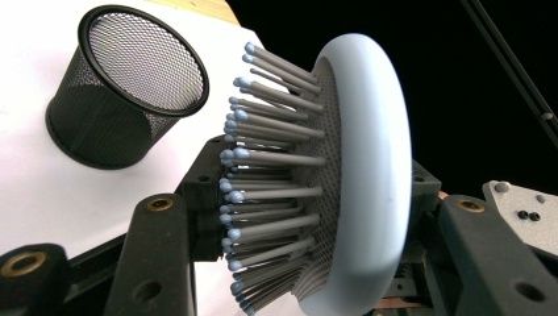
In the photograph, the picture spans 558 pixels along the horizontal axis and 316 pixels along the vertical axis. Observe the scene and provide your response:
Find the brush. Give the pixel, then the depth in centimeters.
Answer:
[375, 144], 6.7 centimeters

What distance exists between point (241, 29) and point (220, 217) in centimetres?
51.0

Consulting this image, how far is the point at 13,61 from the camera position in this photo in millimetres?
225

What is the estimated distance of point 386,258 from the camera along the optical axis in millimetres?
67

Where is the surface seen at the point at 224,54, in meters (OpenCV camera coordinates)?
(-0.085, -0.162, 0.445)

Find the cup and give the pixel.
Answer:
(124, 84)

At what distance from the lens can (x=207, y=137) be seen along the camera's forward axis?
343mm

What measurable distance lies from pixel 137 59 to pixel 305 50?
0.892m

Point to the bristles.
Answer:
(277, 171)

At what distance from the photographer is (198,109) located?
209 mm

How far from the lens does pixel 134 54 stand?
22.5 cm

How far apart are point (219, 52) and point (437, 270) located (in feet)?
1.422

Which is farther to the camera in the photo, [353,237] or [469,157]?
[469,157]

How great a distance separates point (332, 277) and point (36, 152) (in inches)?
9.40

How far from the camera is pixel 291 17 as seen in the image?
1016 mm

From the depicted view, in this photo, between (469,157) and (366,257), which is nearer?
(366,257)

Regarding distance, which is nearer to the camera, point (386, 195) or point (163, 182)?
point (386, 195)

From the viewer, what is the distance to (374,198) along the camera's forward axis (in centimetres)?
6.5

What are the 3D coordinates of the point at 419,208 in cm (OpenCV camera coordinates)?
(4.1, 1.5, 8.2)

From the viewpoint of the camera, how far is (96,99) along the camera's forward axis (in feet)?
0.593
